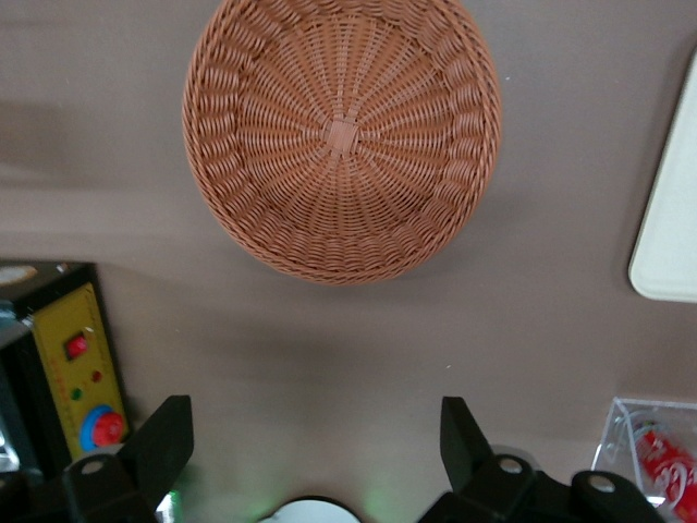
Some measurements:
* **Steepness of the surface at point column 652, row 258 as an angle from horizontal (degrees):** 2
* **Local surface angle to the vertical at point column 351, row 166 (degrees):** 88
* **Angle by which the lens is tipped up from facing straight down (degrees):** 21
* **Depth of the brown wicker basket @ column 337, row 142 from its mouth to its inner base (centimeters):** 5
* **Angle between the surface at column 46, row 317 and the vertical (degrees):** 4
